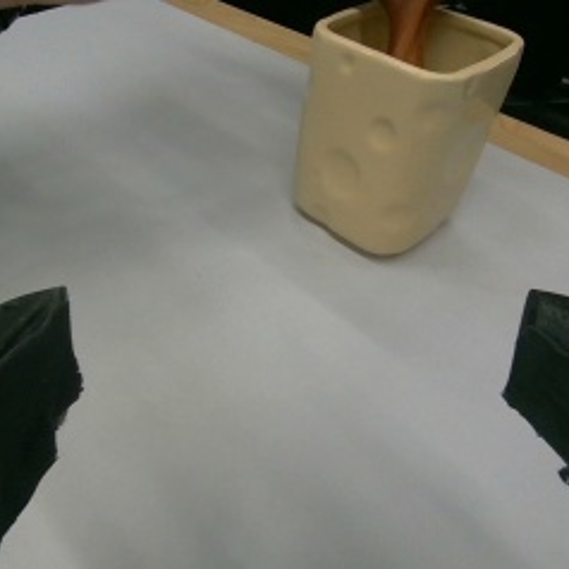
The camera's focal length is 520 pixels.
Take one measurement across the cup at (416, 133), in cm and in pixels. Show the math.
Physical size: about 10.3 cm
Edges: (306, 89), (479, 158)
Apparent size = sqrt((479 - 306)^2 + (158 - 89)^2) = 186 px
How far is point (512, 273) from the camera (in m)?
0.30
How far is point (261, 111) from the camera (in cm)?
41.6
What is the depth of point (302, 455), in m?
0.22
